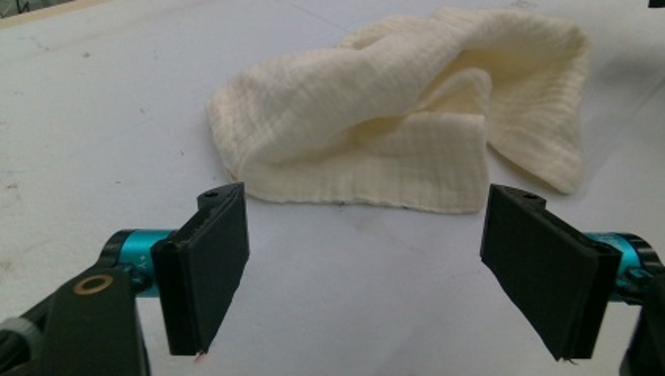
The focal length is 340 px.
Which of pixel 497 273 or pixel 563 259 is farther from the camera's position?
pixel 497 273

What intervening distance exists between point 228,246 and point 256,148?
98 mm

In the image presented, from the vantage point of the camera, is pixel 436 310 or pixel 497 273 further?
pixel 436 310

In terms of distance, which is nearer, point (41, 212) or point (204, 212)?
point (204, 212)

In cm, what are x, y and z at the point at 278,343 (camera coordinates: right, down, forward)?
(-2.3, 6.5, 14.1)

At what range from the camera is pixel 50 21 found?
1.032ft

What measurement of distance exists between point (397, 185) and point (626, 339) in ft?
0.404

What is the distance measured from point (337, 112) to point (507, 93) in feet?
0.414

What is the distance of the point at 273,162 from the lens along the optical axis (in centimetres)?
18.3

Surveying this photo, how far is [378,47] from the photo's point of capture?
0.554 feet

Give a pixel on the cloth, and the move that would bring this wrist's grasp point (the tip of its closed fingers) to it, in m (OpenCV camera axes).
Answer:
(408, 118), offset (0.031, -0.045, 0.071)

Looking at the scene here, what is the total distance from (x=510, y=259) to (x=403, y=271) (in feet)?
0.261

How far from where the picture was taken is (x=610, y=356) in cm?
14.4

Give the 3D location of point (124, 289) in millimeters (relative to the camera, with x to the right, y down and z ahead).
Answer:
(-38, 18, 61)

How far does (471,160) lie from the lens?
0.587 ft

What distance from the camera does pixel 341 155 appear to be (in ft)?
0.632

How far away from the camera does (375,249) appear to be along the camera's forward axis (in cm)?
17.2

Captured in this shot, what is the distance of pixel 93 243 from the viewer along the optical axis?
0.168m
